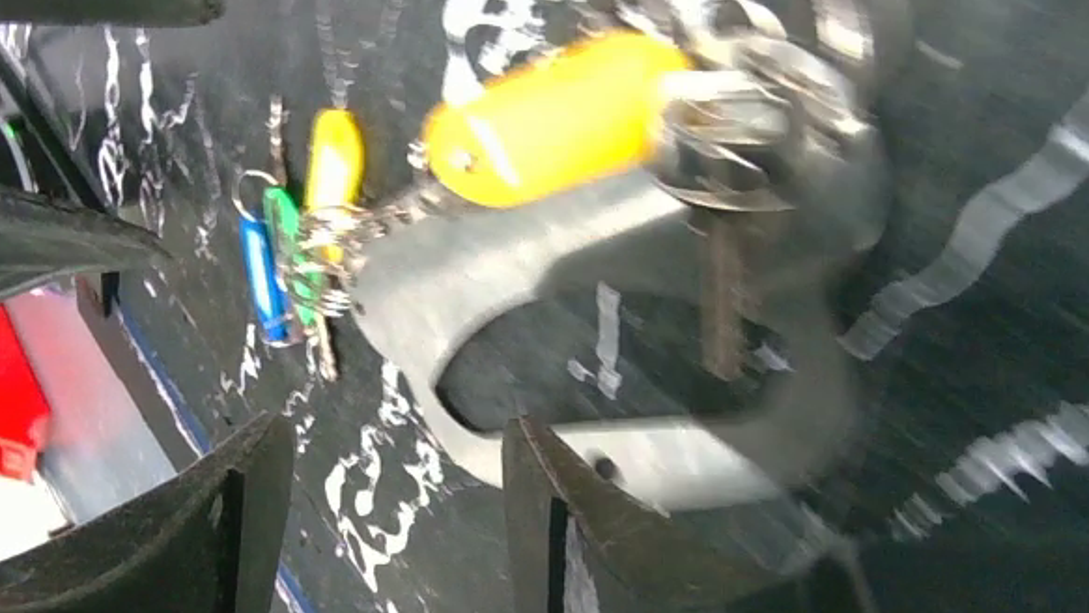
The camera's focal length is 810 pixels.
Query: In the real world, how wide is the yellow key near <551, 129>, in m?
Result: 0.022 m
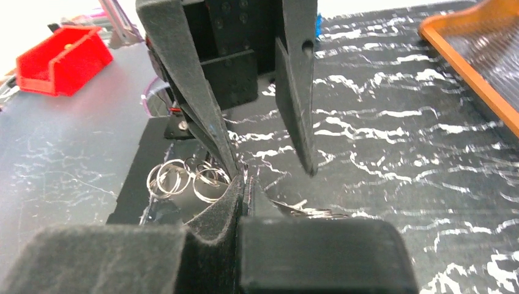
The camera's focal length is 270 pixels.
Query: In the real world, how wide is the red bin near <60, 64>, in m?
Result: 0.193 m
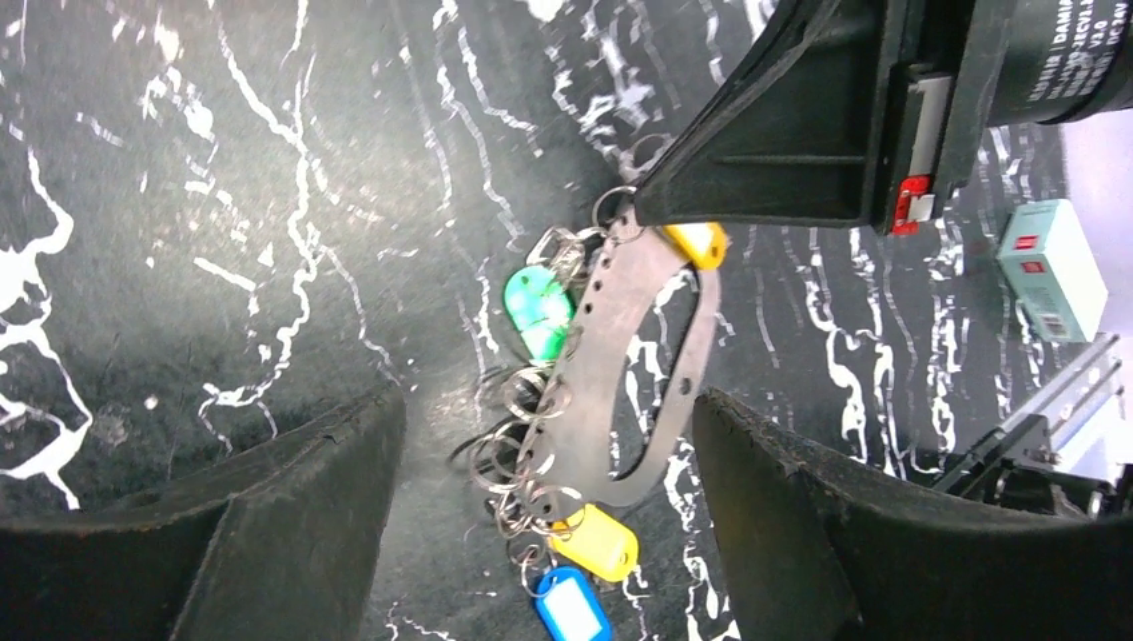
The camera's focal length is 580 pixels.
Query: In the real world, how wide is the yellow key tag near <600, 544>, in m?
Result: 0.023 m
